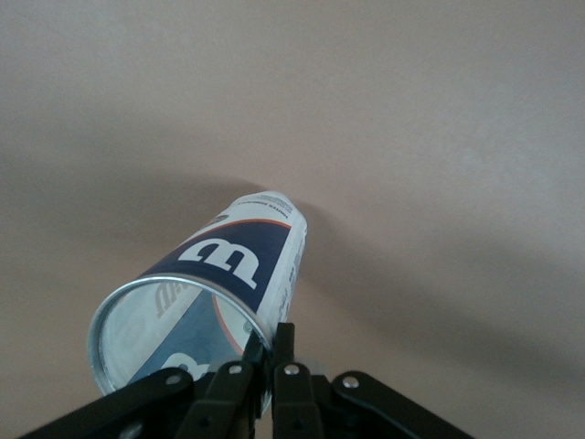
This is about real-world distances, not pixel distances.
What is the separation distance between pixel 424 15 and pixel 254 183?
22.6cm

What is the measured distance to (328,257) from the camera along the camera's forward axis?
0.385 m

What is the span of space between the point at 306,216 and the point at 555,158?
0.259m

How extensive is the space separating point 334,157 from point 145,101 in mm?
196

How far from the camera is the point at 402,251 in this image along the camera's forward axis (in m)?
0.381

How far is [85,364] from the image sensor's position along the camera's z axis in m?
0.423

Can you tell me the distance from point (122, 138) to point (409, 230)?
0.312 meters

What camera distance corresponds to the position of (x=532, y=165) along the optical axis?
357 mm

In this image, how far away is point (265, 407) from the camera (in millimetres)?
140

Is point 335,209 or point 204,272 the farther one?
point 335,209

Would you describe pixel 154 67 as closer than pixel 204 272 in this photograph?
No

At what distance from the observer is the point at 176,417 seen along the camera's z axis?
4.24 inches

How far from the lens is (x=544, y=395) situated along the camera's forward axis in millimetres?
421

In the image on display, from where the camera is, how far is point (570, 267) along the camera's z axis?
1.254 feet

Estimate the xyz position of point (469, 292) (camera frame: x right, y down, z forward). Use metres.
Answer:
(0.193, 0.076, 0.391)

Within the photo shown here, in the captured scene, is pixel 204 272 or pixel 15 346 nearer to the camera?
pixel 204 272

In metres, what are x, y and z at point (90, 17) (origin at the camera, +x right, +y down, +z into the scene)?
(-0.195, -0.195, 0.333)
